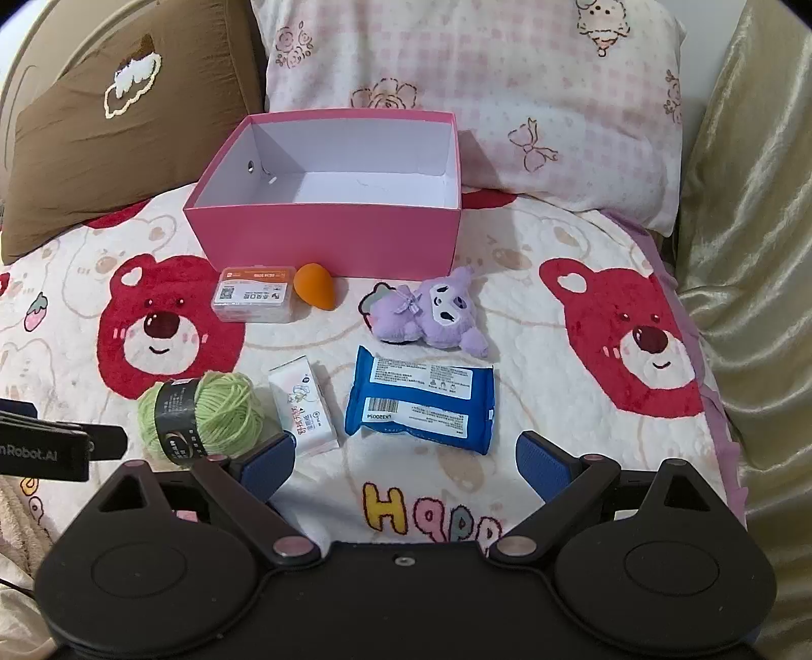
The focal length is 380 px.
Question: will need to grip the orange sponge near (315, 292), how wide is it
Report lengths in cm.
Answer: roughly 4.4 cm

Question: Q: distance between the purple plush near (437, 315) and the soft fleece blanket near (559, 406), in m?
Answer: Looks like 0.145 m.

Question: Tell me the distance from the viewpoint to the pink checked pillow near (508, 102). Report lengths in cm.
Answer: Maybe 41.4 cm.

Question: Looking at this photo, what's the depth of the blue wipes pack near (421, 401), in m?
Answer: 0.315 m or so.

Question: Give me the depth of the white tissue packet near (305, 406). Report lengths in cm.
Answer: I'd estimate 31.7 cm.

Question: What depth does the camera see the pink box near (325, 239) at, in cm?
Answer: 36.0 cm.

